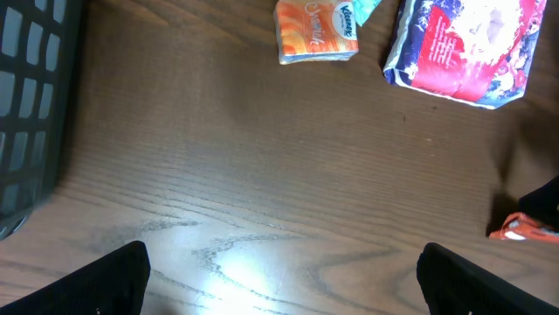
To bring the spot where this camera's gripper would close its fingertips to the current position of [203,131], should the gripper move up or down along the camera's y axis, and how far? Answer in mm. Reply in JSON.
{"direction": "up", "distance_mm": 60}

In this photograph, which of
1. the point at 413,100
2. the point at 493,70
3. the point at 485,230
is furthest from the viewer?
the point at 485,230

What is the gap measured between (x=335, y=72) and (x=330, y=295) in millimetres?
242

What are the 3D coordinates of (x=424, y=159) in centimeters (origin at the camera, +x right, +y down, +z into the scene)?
(16.0, 0.2, 31.5)

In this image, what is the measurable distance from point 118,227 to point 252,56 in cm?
21.5

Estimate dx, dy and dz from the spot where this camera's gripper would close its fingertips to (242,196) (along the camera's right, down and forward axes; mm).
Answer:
(-39, 6, 196)

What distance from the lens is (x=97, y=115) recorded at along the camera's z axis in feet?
0.87

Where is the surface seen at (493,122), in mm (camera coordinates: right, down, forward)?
(243, -40, 323)

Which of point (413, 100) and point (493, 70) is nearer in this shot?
point (493, 70)

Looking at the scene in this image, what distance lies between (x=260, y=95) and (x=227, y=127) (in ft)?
0.15

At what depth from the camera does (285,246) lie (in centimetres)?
30.3

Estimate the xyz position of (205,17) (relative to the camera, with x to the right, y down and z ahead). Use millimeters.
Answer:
(-73, -134, 270)

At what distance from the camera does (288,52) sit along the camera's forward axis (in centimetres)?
25.3

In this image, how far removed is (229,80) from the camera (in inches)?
10.97

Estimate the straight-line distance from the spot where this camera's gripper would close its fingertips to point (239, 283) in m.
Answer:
0.23

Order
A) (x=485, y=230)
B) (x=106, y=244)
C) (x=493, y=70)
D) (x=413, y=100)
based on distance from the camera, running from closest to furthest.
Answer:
1. (x=493, y=70)
2. (x=106, y=244)
3. (x=413, y=100)
4. (x=485, y=230)

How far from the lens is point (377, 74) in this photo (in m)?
0.30

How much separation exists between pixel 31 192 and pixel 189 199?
12.4 cm

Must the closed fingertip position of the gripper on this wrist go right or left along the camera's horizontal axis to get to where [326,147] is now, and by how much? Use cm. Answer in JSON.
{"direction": "right", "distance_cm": 4.8}

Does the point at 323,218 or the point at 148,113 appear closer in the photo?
the point at 148,113

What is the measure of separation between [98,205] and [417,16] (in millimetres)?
344

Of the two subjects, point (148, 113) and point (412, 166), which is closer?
point (148, 113)

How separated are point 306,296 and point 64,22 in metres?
0.34

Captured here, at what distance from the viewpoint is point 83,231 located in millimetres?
273

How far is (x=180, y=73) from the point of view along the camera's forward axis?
0.27 m

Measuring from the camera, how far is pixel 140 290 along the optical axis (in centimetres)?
9.5

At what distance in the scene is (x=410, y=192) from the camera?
12.48 inches
